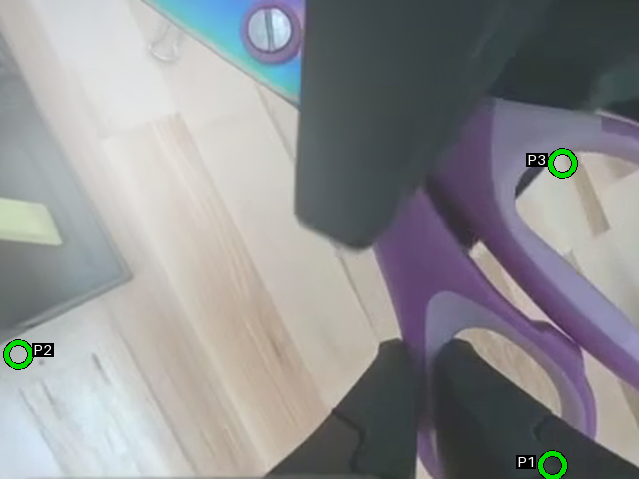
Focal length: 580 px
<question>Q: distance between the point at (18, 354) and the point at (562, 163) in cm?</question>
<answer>33.5</answer>
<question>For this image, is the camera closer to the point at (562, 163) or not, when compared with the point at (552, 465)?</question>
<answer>Nope</answer>
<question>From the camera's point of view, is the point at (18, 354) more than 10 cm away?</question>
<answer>Yep</answer>
